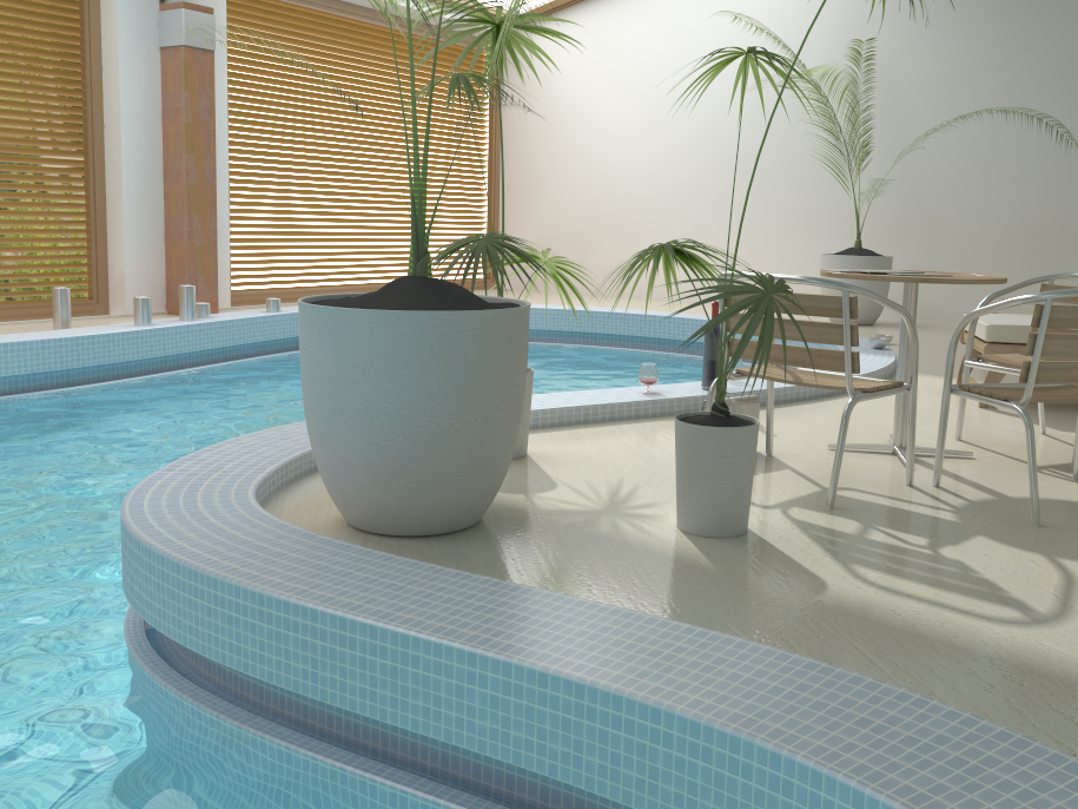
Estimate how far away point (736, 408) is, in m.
4.050
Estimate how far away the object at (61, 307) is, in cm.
729.3
